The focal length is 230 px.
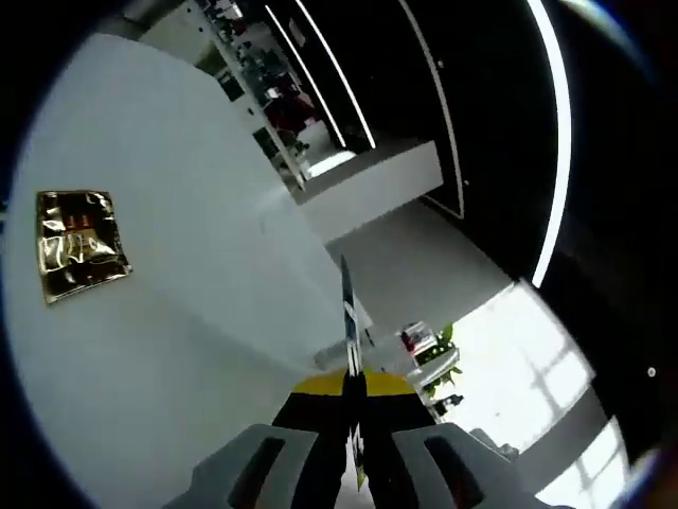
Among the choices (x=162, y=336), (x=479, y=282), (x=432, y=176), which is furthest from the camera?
(x=432, y=176)

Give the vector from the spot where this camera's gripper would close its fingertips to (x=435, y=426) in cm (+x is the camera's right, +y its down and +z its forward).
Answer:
(3.0, 0.1, -7.0)

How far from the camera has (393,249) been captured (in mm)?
3201

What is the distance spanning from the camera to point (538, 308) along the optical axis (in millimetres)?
1882

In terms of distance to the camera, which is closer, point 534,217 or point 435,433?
point 435,433

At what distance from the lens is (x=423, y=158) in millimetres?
2741

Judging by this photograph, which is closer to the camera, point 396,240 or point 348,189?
point 348,189

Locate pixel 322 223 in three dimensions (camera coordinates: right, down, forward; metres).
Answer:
(-0.347, -0.556, 2.867)

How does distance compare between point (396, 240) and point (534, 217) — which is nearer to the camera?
point (534, 217)

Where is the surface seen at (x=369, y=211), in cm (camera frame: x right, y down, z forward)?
(26.8, -73.7, 297.2)

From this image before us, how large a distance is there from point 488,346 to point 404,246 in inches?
71.24

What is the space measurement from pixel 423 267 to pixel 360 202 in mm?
1190

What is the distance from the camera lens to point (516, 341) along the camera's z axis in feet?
5.902

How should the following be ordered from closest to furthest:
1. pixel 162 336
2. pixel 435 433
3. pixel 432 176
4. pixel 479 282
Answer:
pixel 435 433 < pixel 162 336 < pixel 479 282 < pixel 432 176

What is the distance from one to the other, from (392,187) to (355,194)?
20.94 inches

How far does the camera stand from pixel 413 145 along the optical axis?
2.614m

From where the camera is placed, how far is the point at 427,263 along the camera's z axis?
2.865 metres

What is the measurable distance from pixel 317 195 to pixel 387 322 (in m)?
1.729

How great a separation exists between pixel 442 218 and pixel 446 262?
34.70 inches

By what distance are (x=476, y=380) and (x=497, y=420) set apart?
1.681 feet

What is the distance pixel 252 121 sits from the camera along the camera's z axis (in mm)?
1766

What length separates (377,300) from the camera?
277.2 cm

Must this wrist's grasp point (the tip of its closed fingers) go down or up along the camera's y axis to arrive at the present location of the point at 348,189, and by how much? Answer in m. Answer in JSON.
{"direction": "up", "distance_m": 1.014}

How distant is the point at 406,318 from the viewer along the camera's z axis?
249.7cm

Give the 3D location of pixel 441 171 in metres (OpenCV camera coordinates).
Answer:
(1.381, -1.426, 2.968)

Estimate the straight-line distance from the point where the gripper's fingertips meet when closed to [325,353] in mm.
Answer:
166

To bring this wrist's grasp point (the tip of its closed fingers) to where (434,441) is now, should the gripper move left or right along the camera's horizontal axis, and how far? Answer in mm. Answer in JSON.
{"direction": "right", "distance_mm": 29}
